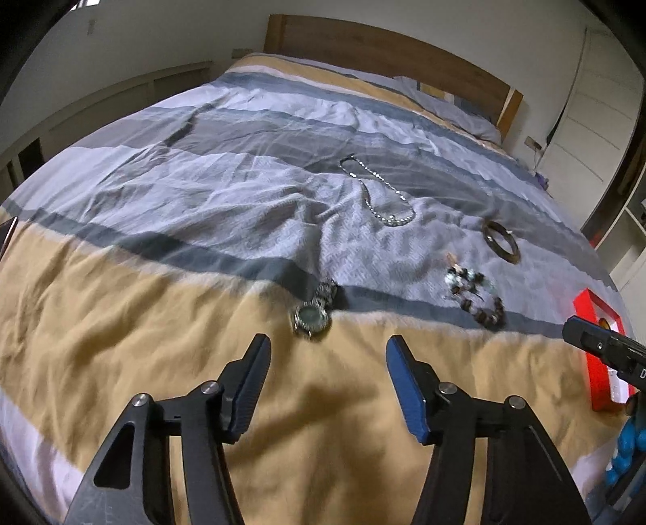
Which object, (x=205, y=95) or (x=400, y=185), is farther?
(x=205, y=95)

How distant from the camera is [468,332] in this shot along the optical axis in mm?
190

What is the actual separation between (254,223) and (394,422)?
0.616ft

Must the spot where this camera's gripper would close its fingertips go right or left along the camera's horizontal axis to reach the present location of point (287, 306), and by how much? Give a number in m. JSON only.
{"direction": "left", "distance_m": 0.028}

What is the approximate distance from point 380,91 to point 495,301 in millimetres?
1266

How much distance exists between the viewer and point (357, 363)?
0.153 m

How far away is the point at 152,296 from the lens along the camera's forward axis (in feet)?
0.484

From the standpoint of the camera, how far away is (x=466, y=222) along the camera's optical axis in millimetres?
313

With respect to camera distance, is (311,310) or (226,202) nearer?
(311,310)

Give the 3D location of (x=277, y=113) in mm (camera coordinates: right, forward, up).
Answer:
(-115, 462, 362)

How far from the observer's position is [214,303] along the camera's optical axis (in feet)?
0.512

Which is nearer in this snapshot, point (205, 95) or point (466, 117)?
point (205, 95)

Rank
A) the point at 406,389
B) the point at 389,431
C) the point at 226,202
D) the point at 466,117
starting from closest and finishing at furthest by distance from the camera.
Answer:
1. the point at 406,389
2. the point at 389,431
3. the point at 226,202
4. the point at 466,117

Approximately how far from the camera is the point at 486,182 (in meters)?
0.498

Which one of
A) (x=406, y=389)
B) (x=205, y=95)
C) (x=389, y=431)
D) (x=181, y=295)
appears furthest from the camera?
(x=205, y=95)

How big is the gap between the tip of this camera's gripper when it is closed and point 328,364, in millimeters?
28

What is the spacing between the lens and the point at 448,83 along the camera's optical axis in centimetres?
116.0

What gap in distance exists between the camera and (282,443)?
0.368 feet

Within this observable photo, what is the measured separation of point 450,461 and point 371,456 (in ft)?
0.297

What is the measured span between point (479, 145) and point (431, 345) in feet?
3.867

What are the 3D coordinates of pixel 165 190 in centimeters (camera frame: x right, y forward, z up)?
(-17.5, 21.3, 9.1)

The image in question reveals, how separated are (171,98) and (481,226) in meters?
0.868

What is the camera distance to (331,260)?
0.207m

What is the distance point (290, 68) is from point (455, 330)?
137.3cm

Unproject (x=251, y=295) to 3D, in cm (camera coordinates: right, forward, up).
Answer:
(-5.3, 16.5, -1.4)

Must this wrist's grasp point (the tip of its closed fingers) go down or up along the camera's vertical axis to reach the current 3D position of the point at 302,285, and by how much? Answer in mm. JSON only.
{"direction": "up", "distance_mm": 27}

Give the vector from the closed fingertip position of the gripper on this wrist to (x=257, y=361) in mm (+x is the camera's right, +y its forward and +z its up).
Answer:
(-29, -34, -1)
